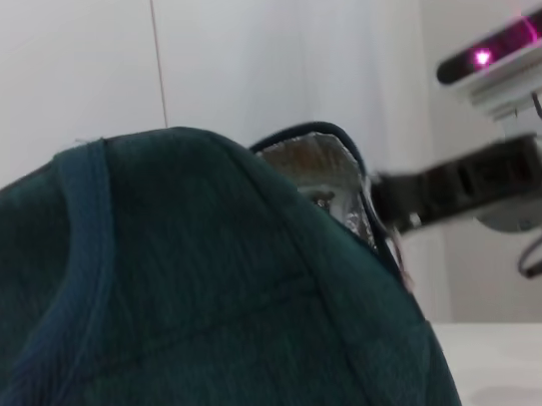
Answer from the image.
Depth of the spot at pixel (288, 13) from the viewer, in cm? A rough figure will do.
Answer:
94
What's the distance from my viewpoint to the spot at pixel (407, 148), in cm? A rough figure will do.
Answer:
138
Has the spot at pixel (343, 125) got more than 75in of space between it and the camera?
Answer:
no
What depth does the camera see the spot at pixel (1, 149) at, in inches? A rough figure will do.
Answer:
19
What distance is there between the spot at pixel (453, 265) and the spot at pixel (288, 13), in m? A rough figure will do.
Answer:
0.89
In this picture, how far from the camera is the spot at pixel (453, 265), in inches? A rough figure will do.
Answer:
62
